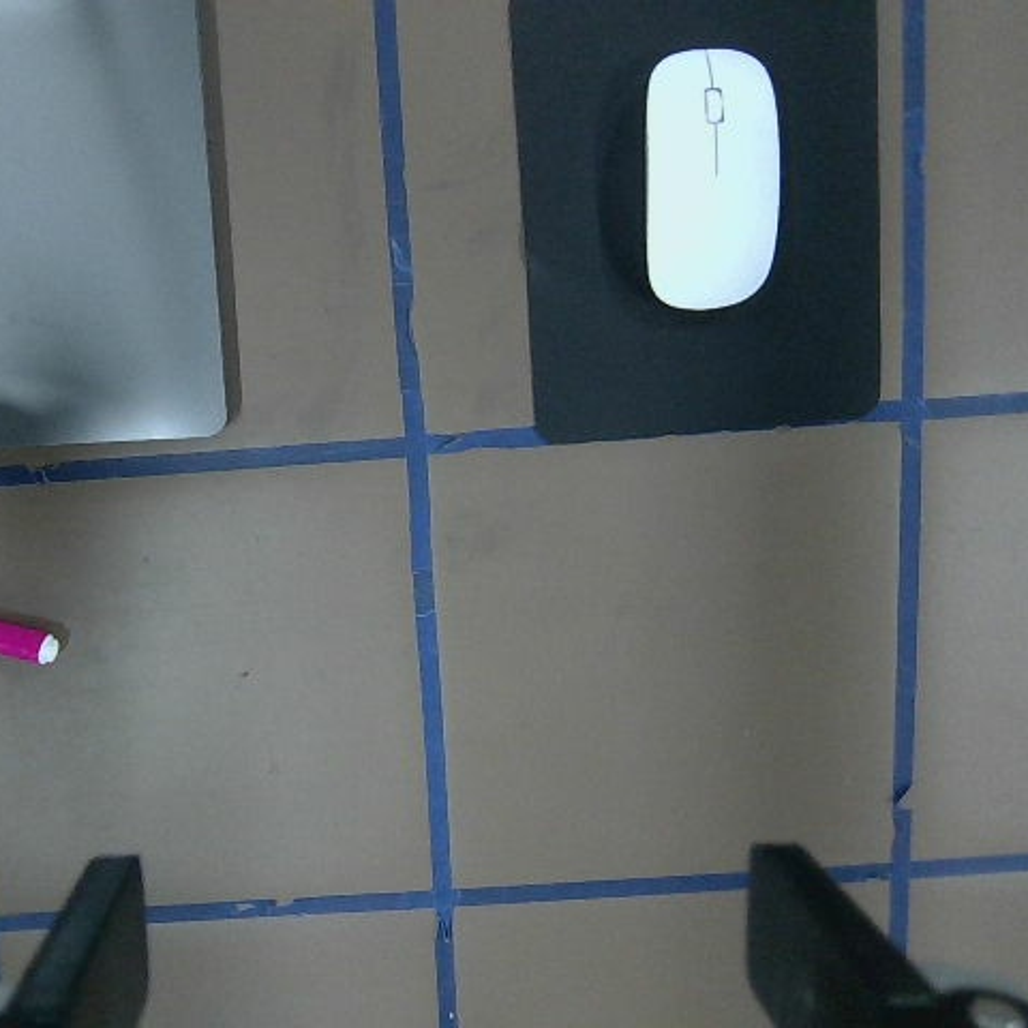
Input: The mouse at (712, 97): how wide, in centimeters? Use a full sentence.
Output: The width of the mouse at (712, 97) is 5.9 cm.
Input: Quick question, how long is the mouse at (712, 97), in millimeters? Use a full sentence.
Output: The physical length of the mouse at (712, 97) comes to roughly 112 mm.
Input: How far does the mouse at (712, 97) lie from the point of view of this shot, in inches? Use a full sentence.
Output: From the lens, the mouse at (712, 97) is about 17.1 in away.
